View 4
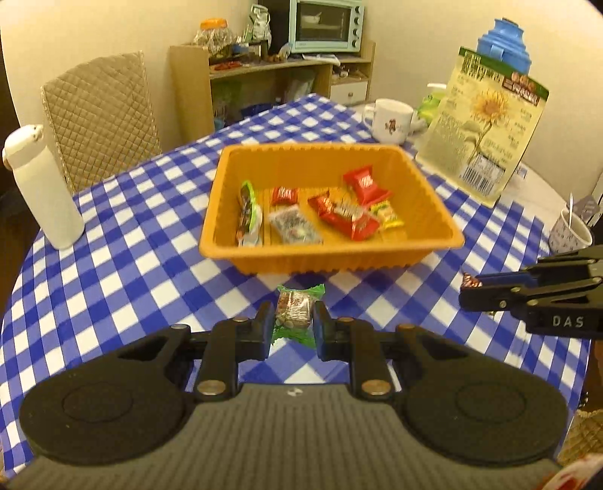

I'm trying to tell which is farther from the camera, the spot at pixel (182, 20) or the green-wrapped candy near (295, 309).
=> the spot at pixel (182, 20)
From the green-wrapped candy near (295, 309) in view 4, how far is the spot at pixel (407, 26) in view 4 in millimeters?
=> about 1402 mm
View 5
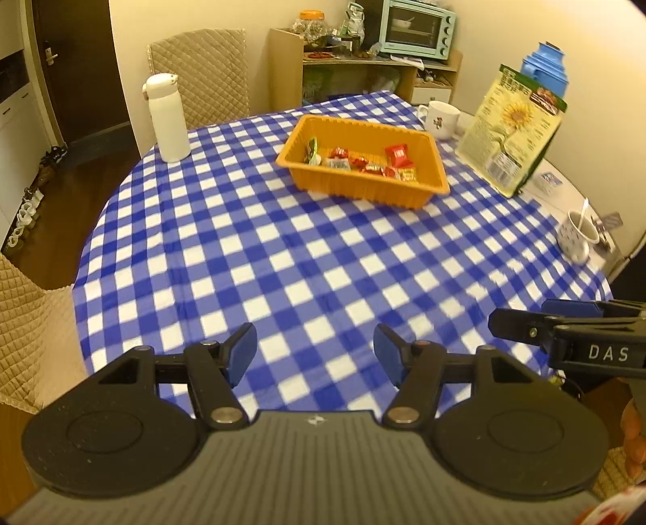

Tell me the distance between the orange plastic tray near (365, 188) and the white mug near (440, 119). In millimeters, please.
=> about 367 mm
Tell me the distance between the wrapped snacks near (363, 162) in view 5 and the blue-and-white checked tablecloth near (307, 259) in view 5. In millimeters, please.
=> about 248 mm
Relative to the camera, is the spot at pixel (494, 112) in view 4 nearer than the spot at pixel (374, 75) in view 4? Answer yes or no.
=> yes
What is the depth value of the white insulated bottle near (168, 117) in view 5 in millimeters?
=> about 493 mm
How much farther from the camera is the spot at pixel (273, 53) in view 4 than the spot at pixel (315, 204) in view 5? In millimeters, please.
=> 604 mm
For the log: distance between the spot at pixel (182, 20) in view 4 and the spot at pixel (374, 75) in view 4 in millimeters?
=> about 992 mm
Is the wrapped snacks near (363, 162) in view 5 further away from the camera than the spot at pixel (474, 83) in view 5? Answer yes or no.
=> no
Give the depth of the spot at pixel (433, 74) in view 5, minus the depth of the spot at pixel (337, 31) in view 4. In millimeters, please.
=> 248 mm
